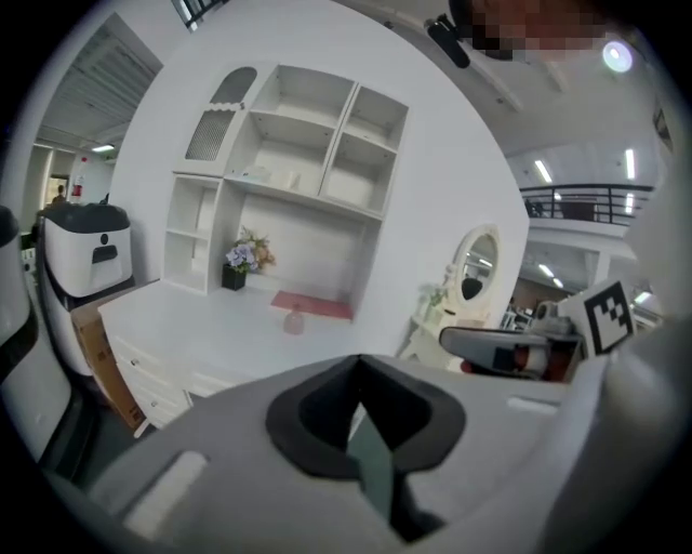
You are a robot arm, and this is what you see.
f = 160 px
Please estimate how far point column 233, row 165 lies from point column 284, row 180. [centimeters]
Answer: 24.5 cm.
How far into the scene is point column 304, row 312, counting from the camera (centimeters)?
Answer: 74.3 cm.
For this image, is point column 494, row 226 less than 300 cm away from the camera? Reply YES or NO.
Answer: YES.
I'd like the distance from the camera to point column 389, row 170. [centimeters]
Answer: 68.6 cm.
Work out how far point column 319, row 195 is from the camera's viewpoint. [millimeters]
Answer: 614 mm.
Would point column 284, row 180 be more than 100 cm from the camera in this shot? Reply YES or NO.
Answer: NO.
